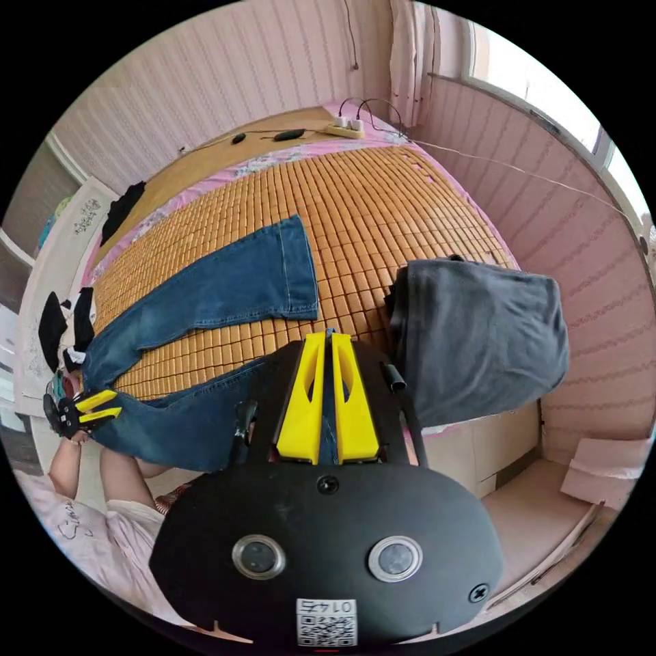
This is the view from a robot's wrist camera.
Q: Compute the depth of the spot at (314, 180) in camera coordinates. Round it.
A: 18 inches.
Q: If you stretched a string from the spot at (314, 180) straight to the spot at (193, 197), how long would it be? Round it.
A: 20 inches.
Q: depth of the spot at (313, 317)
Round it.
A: 13 inches.
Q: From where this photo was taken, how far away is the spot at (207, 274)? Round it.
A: 16 inches.
